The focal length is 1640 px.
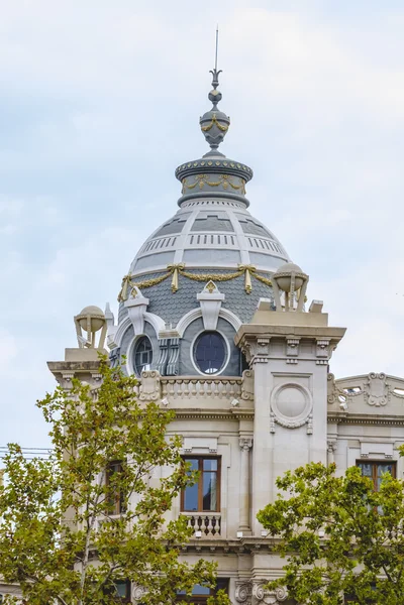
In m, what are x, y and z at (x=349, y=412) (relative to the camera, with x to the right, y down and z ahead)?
(5.31, 3.97, 58.97)

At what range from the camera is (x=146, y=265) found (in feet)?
216

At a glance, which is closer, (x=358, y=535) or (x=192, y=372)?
(x=358, y=535)

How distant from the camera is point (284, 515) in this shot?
5466 cm

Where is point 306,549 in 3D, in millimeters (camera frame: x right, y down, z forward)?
(3111, 7350, 48875)

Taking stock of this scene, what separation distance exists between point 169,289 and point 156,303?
2.38ft

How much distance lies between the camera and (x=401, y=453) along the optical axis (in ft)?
164

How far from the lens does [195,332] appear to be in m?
62.8

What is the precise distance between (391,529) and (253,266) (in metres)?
18.0

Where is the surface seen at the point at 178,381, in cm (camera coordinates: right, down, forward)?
(-86, 286, 5928)

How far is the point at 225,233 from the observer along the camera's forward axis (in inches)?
2586

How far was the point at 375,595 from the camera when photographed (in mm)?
47938

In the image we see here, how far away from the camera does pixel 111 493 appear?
48344 millimetres

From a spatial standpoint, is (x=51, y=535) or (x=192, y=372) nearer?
(x=51, y=535)

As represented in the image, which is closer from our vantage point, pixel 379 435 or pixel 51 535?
pixel 51 535

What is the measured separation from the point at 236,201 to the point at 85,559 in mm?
24635

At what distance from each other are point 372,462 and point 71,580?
15536mm

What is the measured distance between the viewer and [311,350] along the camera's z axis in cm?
5875

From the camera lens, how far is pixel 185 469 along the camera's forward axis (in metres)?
48.6

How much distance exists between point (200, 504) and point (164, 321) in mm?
8493

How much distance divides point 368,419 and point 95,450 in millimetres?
14043
